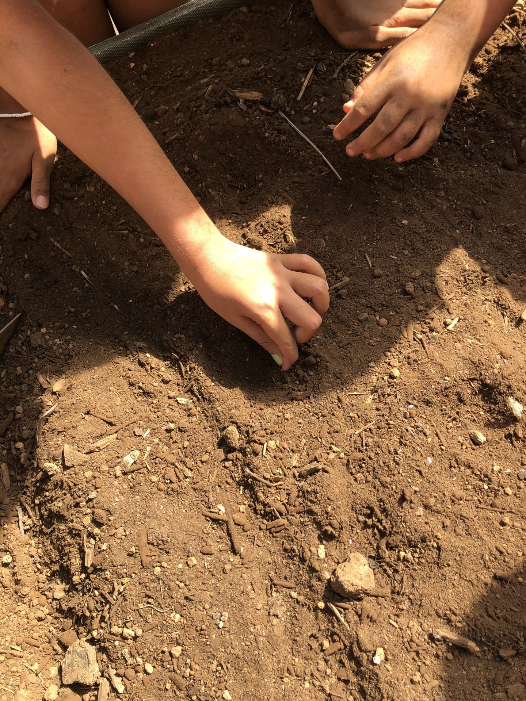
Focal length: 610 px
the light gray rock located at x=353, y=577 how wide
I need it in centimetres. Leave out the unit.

3.2

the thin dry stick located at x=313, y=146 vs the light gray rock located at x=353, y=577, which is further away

thin dry stick

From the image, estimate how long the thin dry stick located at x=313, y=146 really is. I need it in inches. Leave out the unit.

3.6

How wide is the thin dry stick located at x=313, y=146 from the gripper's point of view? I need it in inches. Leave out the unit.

0.1

